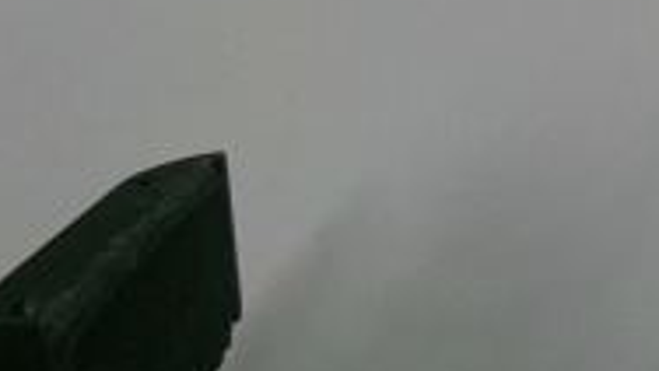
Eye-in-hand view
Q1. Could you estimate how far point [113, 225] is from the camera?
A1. Depth: 81 mm.

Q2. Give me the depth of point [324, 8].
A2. Approximately 209 mm.

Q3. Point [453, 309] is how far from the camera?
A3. Estimated at 155 mm.

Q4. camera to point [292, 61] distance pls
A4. About 202 mm.

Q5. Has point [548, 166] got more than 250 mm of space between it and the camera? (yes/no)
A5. no

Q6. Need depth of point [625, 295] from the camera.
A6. That's 146 mm.

